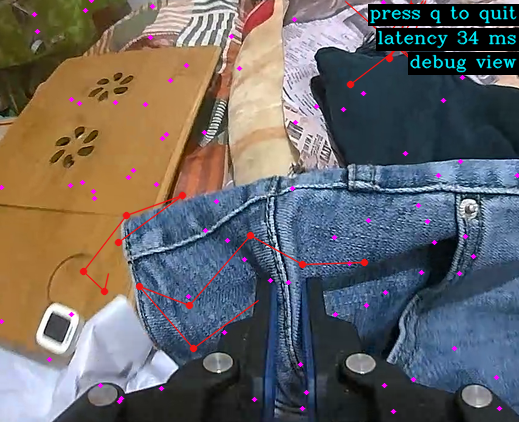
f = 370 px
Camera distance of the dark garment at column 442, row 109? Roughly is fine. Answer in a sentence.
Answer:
Along the camera's viewing axis, the dark garment at column 442, row 109 is 357 millimetres out.
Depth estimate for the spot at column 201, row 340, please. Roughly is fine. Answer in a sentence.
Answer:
From the lens, the spot at column 201, row 340 is about 136 millimetres away.
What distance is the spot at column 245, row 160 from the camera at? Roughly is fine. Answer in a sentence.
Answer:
From where the picture was taken, the spot at column 245, row 160 is about 390 millimetres away.
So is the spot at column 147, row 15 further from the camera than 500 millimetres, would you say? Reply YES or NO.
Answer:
YES
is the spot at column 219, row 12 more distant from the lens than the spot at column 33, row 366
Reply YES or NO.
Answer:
YES
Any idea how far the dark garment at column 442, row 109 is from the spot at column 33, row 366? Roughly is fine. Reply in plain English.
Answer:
Straight-line distance, the dark garment at column 442, row 109 to the spot at column 33, row 366: 555 millimetres.
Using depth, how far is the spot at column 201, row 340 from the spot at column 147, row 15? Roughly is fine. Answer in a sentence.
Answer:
The vector from the spot at column 201, row 340 to the spot at column 147, row 15 has a length of 832 millimetres.
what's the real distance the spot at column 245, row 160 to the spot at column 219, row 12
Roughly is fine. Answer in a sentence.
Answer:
The straight-line distance between the spot at column 245, row 160 and the spot at column 219, row 12 is 489 millimetres.
